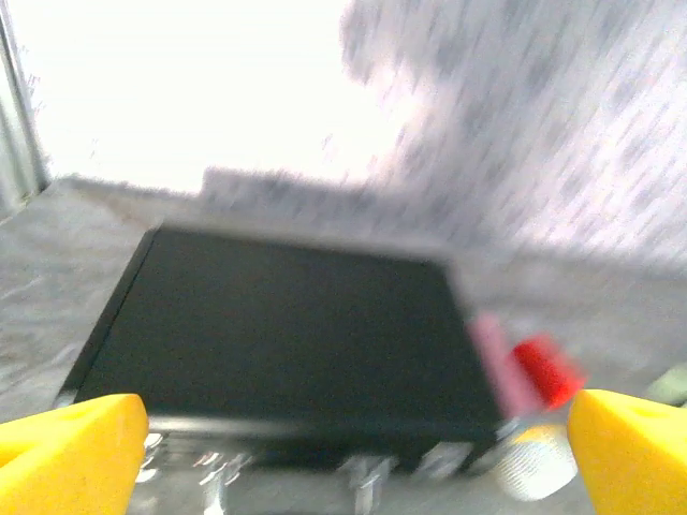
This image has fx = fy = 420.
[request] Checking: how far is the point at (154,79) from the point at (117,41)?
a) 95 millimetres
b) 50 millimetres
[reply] b) 50 millimetres
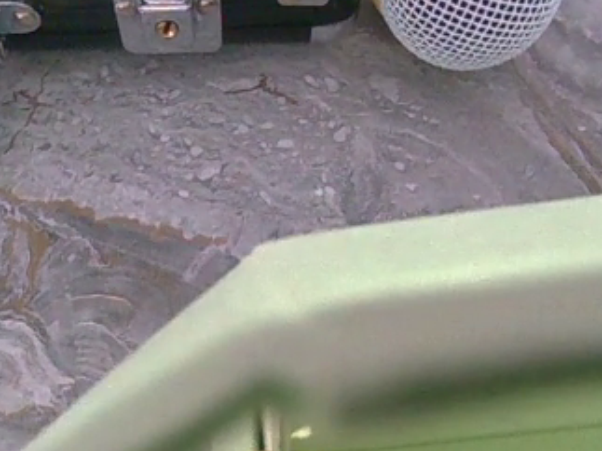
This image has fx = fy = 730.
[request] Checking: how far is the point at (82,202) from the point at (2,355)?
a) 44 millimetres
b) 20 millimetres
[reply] a) 44 millimetres
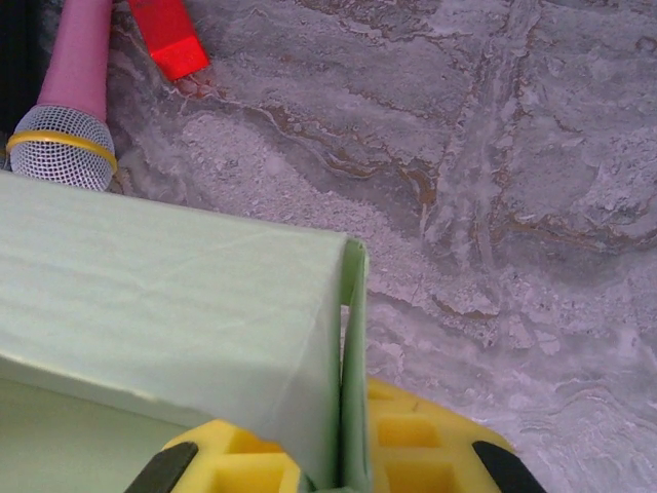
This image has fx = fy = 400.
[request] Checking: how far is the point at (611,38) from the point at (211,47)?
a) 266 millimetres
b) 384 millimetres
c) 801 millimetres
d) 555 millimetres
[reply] a) 266 millimetres
